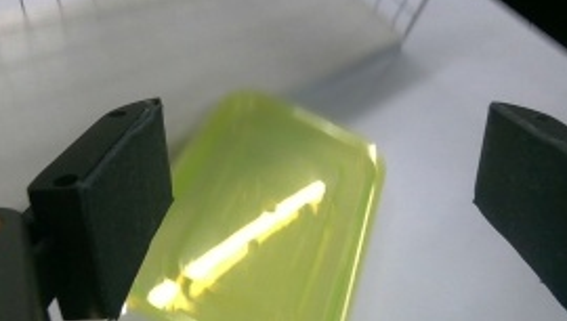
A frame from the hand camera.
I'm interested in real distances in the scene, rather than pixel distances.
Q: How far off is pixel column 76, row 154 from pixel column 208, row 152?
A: Between pixel column 208, row 152 and pixel column 76, row 154, the distance is 7 inches.
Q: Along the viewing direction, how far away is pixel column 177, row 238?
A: Pixel column 177, row 238 lies at roughly 8 inches from the camera.
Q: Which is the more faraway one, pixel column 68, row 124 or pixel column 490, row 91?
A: Looking at pixel column 68, row 124 and pixel column 490, row 91, the one further back is pixel column 490, row 91.
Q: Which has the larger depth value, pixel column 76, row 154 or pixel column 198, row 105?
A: Of pixel column 76, row 154 and pixel column 198, row 105, the one with the larger depth is pixel column 198, row 105.
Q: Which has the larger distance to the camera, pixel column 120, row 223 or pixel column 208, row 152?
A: Of pixel column 120, row 223 and pixel column 208, row 152, the camera is farther from pixel column 208, row 152.
